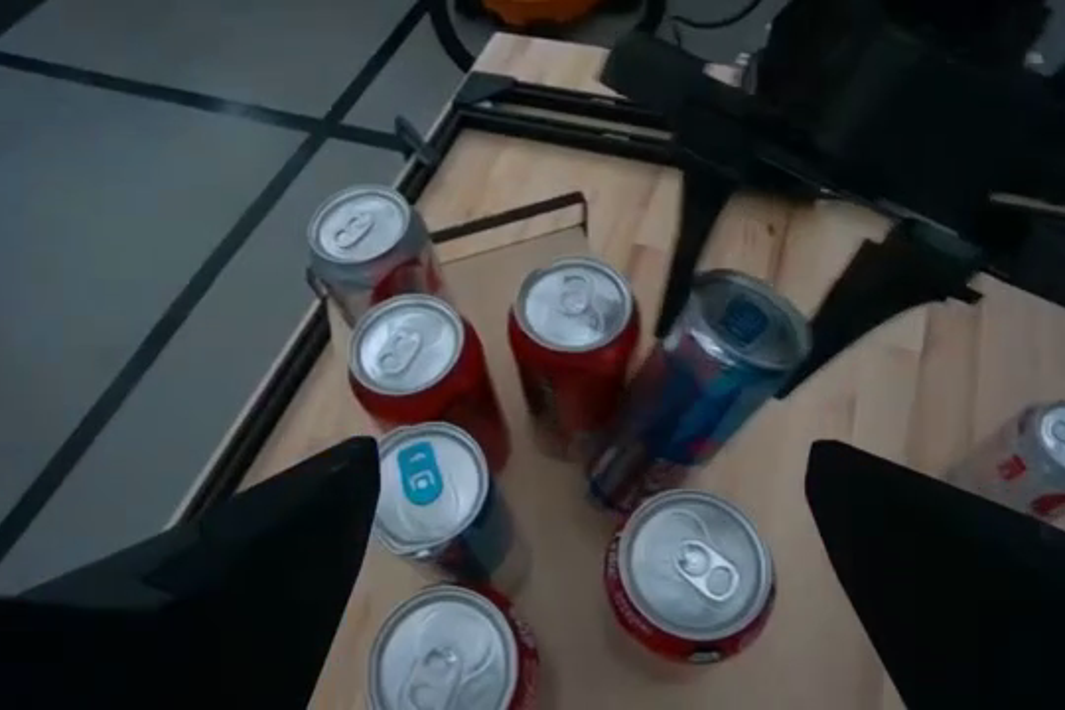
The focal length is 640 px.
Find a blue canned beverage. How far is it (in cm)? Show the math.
Location: (705, 385)
Edge pixels: (641, 367), (743, 427)
Apparent span = sqrt((743 - 641)^2 + (427 - 367)^2) = 118 px
Actual span ≈ 4.9 cm
Distance from the camera = focal length * actual span / apparent span = 640 * 4.9 / 118 = 26.6 cm
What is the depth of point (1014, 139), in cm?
16.4
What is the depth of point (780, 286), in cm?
61.2
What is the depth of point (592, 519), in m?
0.366
